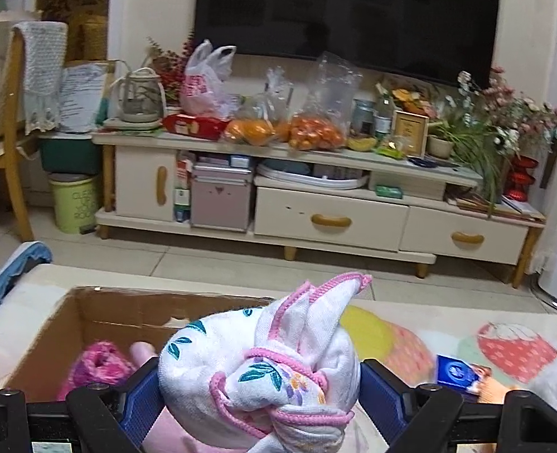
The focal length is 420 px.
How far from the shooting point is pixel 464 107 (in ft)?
4.65

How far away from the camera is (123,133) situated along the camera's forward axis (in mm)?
1371

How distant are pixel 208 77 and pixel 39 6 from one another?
42.79 inches

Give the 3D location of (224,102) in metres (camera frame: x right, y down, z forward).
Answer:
(-0.172, -0.414, 1.351)

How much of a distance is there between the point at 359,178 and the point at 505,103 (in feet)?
2.13

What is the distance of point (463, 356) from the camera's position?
1.401 ft

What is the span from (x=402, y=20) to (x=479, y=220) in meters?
0.75

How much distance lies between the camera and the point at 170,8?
1438 millimetres

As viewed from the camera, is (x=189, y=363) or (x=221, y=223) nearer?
(x=189, y=363)

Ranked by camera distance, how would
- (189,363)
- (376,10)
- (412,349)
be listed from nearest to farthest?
(189,363)
(412,349)
(376,10)

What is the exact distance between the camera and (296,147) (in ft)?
4.27

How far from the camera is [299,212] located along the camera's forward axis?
1342mm

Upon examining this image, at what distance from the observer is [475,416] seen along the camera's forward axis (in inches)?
3.41

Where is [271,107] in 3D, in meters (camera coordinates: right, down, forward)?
(-0.018, -0.377, 1.289)

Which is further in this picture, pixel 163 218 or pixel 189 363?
pixel 163 218

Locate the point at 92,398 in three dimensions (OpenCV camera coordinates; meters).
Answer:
(-0.045, 0.041, 0.089)

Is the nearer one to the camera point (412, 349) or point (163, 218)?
point (412, 349)

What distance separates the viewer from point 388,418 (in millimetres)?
110

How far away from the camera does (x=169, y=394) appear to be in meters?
0.12

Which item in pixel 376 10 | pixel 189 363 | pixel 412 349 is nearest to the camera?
pixel 189 363

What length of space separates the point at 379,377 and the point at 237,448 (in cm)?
5.2

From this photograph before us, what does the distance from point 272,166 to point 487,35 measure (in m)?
0.91

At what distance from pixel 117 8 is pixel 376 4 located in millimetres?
1002
